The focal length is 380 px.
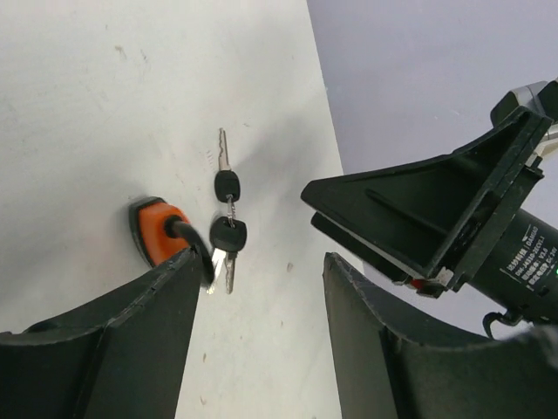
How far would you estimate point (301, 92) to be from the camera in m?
0.359

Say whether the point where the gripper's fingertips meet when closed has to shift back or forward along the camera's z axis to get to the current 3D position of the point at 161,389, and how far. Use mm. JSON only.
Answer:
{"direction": "back", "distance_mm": 48}

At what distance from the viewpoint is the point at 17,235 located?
0.471 feet

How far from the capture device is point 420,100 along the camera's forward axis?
1.486ft

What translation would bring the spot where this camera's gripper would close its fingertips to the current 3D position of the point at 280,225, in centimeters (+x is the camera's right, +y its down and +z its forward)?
(0.8, -0.5, 17.4)

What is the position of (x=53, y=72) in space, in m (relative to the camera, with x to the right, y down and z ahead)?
(-0.095, -0.057, 0.157)

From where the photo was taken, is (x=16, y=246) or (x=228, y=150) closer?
(x=16, y=246)

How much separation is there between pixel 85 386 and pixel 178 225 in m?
0.130

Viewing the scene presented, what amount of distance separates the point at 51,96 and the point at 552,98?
269 millimetres

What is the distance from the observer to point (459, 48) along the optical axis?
411 mm

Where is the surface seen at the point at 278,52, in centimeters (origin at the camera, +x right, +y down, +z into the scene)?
(0.0, -13.3, 32.2)

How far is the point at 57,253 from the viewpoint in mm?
157

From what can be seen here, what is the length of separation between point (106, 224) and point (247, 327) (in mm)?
141

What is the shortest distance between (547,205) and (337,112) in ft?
0.913

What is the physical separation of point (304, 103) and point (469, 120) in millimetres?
211

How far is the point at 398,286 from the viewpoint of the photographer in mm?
586

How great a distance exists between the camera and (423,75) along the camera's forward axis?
43.8cm

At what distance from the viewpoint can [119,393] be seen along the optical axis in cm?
7.4

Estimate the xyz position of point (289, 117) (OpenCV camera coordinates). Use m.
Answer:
(0.010, -0.082, 0.340)

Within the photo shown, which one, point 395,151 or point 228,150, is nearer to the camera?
point 228,150

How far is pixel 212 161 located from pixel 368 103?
0.983 ft

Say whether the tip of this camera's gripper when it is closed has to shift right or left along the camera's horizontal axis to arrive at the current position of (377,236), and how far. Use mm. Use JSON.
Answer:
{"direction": "right", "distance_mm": 57}

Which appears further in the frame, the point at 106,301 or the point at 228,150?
the point at 228,150

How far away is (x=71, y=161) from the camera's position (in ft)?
0.534

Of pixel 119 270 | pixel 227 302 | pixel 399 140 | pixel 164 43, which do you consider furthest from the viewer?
pixel 399 140

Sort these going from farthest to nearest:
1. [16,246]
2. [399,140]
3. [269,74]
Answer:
[399,140]
[269,74]
[16,246]

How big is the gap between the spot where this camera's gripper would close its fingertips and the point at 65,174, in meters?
0.092
